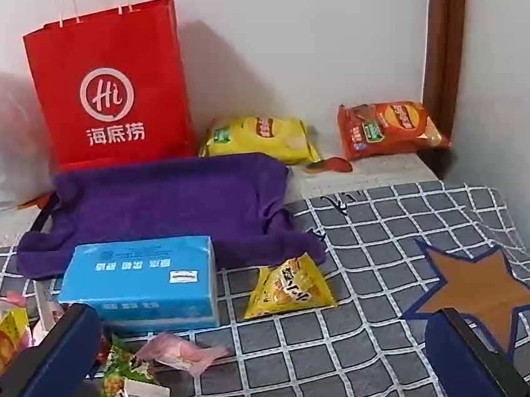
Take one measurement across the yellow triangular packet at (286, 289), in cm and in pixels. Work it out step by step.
True span ≈ 4.8 cm
Edge pixels: (282, 263), (290, 311)
Apparent span = √((290 − 282)² + (311 − 263)²) = 49 px
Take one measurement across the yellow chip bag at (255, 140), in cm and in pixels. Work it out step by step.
True span ≈ 16.9 cm
Edge pixels: (205, 140), (311, 142)
Apparent span = √((311 − 205)² + (142 − 140)²) = 106 px
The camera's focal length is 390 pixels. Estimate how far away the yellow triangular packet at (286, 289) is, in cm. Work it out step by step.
Depth = focal length × true span ÷ apparent span = 390 × 4.8 ÷ 49 = 38.2 cm
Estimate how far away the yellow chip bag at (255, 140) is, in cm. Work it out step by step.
Depth = focal length × true span ÷ apparent span = 390 × 16.9 ÷ 106 = 62.2 cm
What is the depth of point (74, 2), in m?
0.505
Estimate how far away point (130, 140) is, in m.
0.555
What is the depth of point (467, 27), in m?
0.569
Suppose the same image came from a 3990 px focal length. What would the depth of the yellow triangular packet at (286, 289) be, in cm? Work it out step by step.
Depth = focal length × true span ÷ apparent span = 3990 × 4.8 ÷ 49 = 390.9 cm
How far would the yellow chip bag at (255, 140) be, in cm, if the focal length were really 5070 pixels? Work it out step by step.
Depth = focal length × true span ÷ apparent span = 5070 × 16.9 ÷ 106 = 808.3 cm
